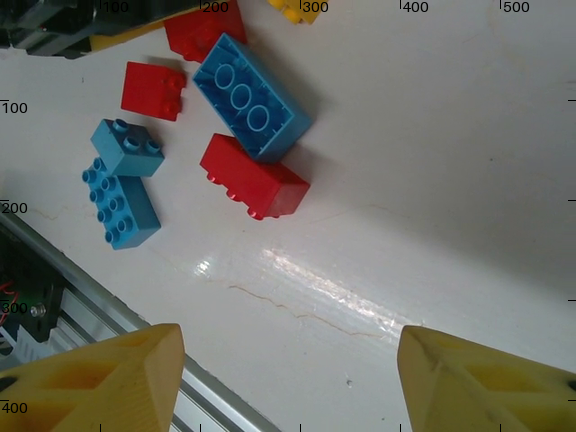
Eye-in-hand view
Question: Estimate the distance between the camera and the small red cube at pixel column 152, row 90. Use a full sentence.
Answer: Measured from the camera, the small red cube at pixel column 152, row 90 is 222 mm away.

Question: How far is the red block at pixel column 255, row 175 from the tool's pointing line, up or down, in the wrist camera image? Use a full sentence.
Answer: In end-effector coordinates, the vertical delta from the gripper's pointing axis to the red block at pixel column 255, row 175 is 14 mm up.

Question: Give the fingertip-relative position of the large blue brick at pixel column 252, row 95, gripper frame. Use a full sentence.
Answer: Relative to the jaws and in their own frame, the large blue brick at pixel column 252, row 95 is 20 mm left, 47 mm up and 117 mm forward.

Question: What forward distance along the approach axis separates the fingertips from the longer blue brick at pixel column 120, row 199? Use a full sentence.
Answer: The remaining forward travel before the fingers are even with the longer blue brick at pixel column 120, row 199 is 146 mm.

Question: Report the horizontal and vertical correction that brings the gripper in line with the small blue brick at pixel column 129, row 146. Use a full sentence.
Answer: Aligning the claw with the small blue brick at pixel column 129, row 146 in the gripper's frame takes 100 mm left and 12 mm up.

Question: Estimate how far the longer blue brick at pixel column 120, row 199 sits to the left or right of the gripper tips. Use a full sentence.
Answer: With respect to the gripper tips, the lateral displacement of the longer blue brick at pixel column 120, row 199 is 114 mm left.

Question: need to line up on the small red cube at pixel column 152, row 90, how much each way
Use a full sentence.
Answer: To point right at the small red cube at pixel column 152, row 90, I need to shift 87 mm left and 43 mm up.

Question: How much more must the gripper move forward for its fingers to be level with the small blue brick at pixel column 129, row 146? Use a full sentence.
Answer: The forward distance from the fingertips along the gripper's axis to the small blue brick at pixel column 129, row 146 is 145 mm.

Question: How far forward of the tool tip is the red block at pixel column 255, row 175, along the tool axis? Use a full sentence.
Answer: Depth-wise, along the approach, the red block at pixel column 255, row 175 lies in front of the fingers by 90 mm.

